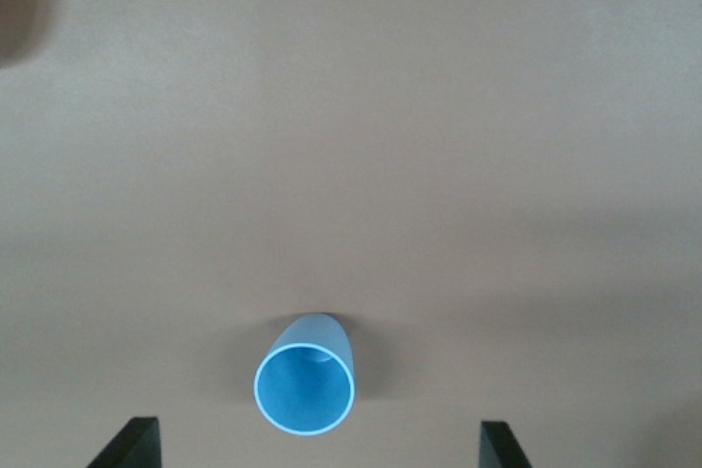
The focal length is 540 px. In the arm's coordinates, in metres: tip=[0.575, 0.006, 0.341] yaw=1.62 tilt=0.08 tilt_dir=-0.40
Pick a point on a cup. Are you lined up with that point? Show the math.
Cup: pixel (306, 388)
Going straight down, the gripper lands at: (357, 231)
Error right in the image ≈ -0.047 m
Error up in the image ≈ -0.134 m
Image right, in the arm's axes = (cos(yaw), sin(yaw)) = (cos(1.62), sin(1.62)) = (-0.049, 0.999)
Image up, in the arm's axes = (-sin(yaw), cos(yaw)) = (-0.999, -0.049)
Move = error right × image right + error up × image up = -0.047 × (-0.049, 0.999) + (-0.134) × (-0.999, -0.049) = (0.136, -0.040) m
New position = tip + move = (0.575, 0.006) + (0.136, -0.040) = (0.711, -0.034) m
Length of the move = √(0.136² + (-0.040)²) = 0.142 m
Lined up (within 0.02 m)? 0.142 ≥ 0.02, so no
